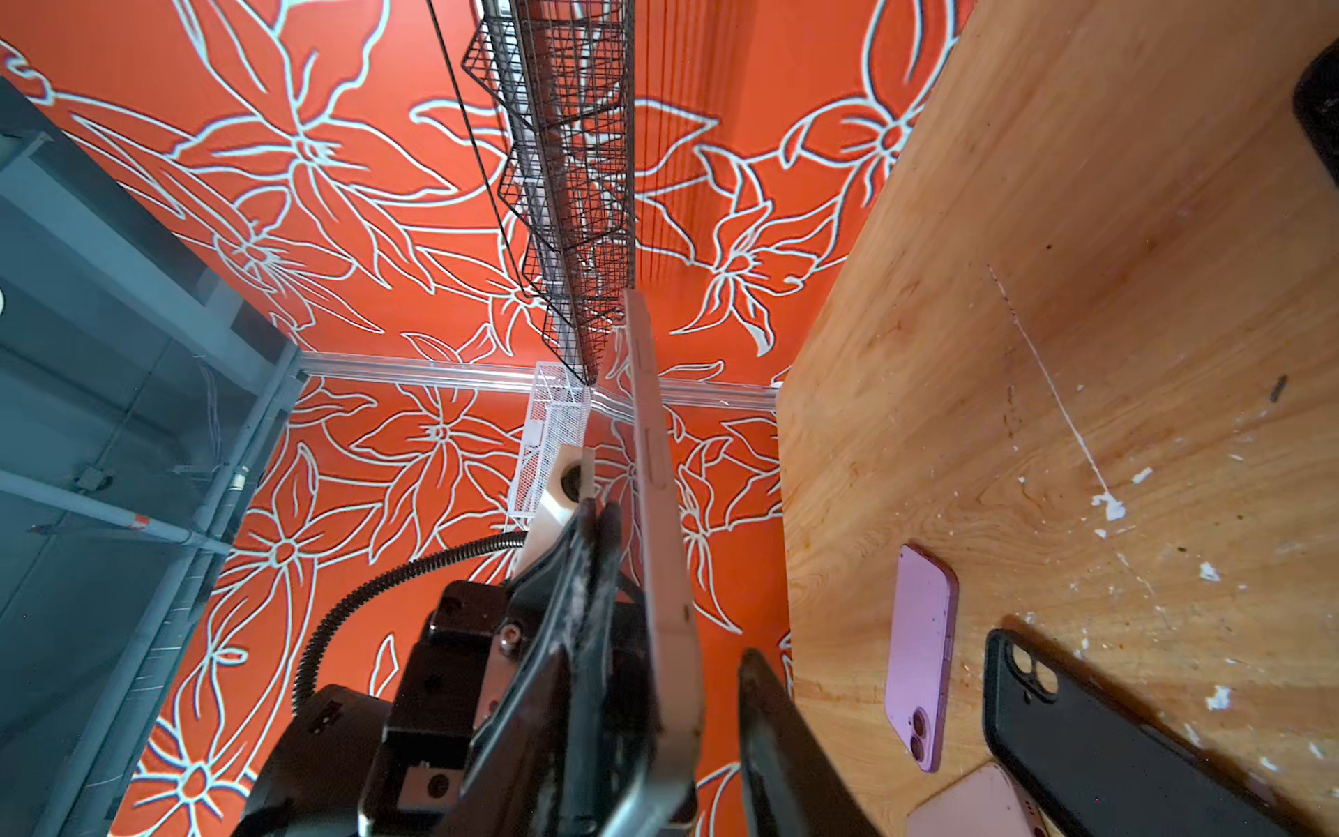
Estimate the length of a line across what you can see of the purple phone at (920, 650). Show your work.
Real size ≈ 14.9 cm
Opposite edges: (910, 756), (930, 554)
Size in pixels = sqrt((930 - 910)^2 + (756 - 554)^2) = 203 px
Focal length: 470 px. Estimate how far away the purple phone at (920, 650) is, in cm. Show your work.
Depth = focal length * real size / size in pixels = 470 * 14.9 / 203 = 34.5 cm
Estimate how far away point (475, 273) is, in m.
0.708
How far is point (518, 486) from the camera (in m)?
0.698
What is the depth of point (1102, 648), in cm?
23.1
